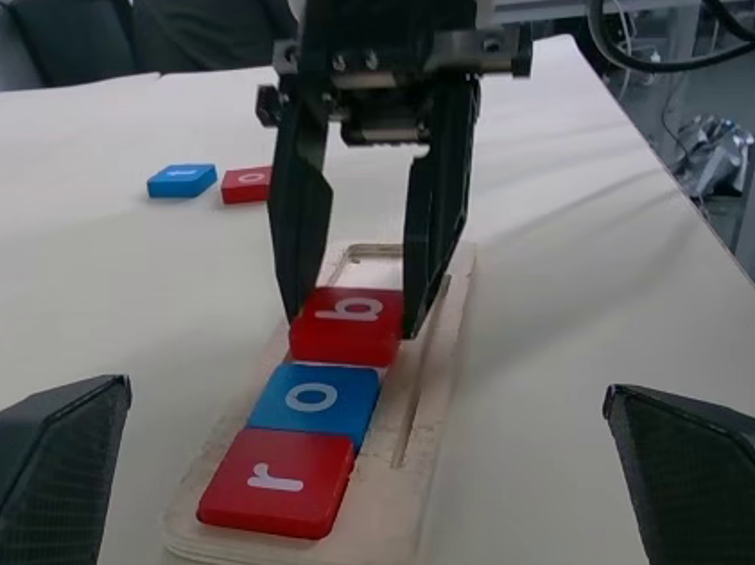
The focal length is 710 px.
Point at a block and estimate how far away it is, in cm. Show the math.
Location: (345, 325)
Edge pixels: (293, 323), (401, 329)
Size in pixels = √((401 − 293)² + (329 − 323)²) = 108 px
Real size ≈ 3.3 cm
Distance from the camera = focal length × real size ÷ size in pixels = 710 × 3.3 ÷ 108 = 21.7 cm
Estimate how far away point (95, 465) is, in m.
0.089
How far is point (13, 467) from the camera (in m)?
0.068
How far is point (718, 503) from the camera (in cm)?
7.5
